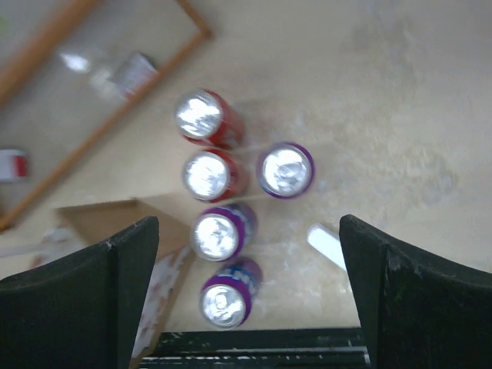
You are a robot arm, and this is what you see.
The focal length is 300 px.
the red can seen at (207, 122) L/R of the gripper: left
the purple can seen at (227, 295) L/R of the gripper: left
the red can seen at (207, 122) offset from the jaw tips along pointing direction: 19.0 centimeters
lens-to-purple can seen at (227, 295) distance: 34.5 centimeters
